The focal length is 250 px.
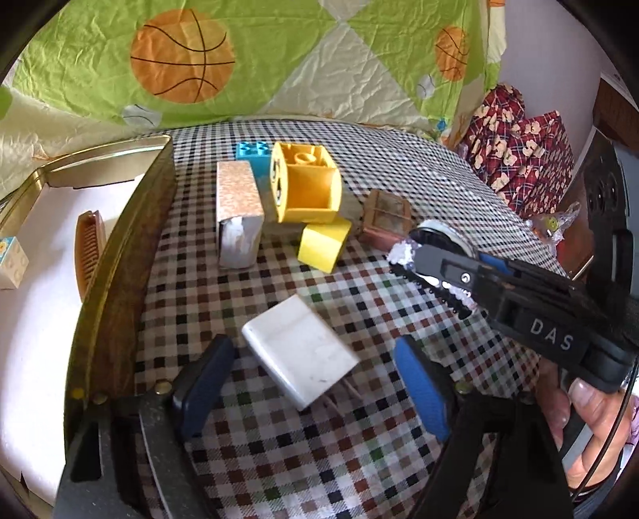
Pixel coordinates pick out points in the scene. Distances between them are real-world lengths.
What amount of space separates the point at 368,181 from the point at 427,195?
0.287 ft

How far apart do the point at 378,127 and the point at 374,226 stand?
0.381 m

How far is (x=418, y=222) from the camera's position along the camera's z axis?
0.234m

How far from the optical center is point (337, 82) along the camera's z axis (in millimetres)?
327

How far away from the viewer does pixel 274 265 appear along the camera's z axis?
0.526 ft

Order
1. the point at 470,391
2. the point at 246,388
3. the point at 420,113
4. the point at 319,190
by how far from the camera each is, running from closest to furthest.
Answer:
the point at 470,391 < the point at 246,388 < the point at 319,190 < the point at 420,113

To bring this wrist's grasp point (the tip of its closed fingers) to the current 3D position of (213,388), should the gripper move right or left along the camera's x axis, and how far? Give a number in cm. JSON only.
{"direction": "left", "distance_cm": 3.7}

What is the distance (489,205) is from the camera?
32.8 centimetres

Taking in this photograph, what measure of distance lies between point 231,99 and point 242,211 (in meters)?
0.291

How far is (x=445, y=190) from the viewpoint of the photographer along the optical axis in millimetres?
317

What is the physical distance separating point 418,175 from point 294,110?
23.3 cm

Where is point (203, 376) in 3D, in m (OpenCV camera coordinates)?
(-0.039, 0.037, 0.075)

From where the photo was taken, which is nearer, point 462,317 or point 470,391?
point 470,391

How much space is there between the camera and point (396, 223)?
0.192 m

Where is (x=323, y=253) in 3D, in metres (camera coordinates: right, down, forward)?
(0.007, -0.012, 0.152)

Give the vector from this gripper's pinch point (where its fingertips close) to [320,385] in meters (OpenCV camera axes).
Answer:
(0.004, 0.013, -0.034)

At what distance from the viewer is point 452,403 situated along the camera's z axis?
0.197 feet

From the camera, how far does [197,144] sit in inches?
10.44

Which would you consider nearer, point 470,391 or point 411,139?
point 470,391

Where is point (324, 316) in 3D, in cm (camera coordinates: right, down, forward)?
(0.7, 2.6, 14.2)

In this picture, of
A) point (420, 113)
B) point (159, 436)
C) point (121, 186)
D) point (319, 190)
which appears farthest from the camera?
point (420, 113)

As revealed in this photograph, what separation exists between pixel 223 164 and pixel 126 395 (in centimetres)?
16.2

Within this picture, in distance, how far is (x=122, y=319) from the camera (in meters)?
0.092

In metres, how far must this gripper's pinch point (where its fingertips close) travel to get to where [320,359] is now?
0.027

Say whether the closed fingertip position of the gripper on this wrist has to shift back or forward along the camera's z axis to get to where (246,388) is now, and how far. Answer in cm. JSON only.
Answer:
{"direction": "back", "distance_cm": 2.4}

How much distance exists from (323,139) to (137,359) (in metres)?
0.358

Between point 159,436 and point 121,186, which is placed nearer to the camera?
point 159,436
